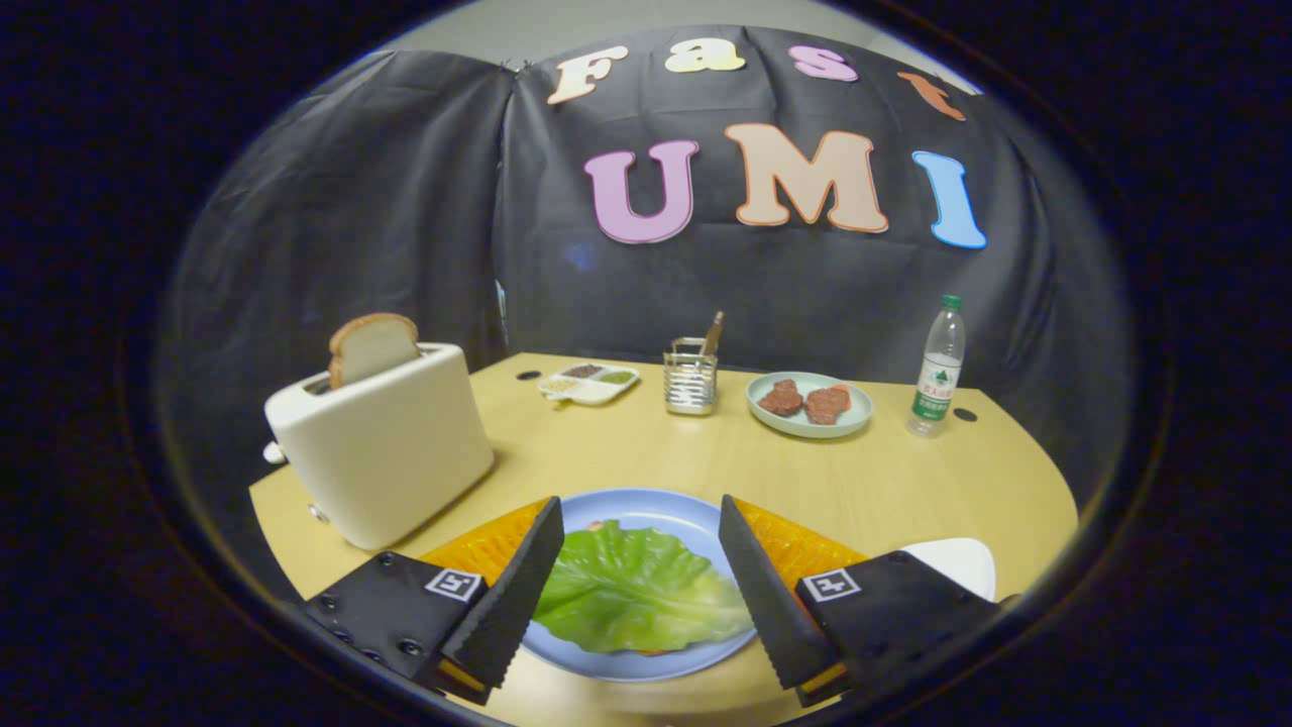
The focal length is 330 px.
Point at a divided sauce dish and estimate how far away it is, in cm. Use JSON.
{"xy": [588, 384], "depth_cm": 57.7}
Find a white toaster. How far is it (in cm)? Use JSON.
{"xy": [389, 449], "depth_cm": 20.4}
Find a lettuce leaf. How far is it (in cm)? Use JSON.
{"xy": [632, 591], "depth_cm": 18.6}
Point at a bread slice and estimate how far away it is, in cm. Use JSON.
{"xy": [372, 347], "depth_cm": 20.6}
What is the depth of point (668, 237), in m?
0.74
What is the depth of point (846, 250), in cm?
60.7
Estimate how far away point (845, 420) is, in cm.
42.6
